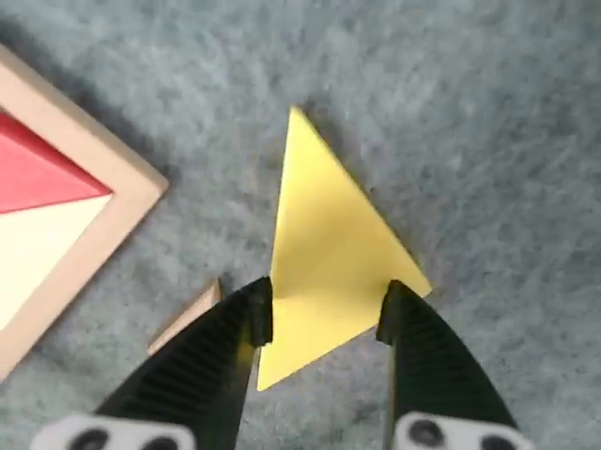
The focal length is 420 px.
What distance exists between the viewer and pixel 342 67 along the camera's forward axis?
0.11m

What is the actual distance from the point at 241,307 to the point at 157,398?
0.03 metres

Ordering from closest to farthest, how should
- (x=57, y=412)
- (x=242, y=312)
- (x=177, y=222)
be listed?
(x=242, y=312) → (x=177, y=222) → (x=57, y=412)

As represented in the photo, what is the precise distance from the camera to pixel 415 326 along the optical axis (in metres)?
0.10

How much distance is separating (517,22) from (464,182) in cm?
4.3

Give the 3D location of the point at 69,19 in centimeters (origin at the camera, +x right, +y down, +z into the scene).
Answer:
(-6.0, -5.2, 10.6)

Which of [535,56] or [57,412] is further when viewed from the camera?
[57,412]

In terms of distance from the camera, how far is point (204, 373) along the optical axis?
3.50 inches

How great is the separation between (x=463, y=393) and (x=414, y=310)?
28 mm

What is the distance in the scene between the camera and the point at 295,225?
0.12 meters

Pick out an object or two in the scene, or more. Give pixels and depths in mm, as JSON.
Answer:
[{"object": "yellow triangle", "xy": [329, 234], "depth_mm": 120}]

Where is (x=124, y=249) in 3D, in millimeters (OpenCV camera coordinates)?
(-57, 8, 132)

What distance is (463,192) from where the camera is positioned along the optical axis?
4.91 inches

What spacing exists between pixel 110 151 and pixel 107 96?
0.02m

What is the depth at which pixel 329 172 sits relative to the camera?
0.377ft

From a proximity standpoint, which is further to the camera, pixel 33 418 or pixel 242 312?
pixel 33 418

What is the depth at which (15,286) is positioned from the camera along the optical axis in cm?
13.2

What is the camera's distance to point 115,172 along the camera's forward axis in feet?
0.37
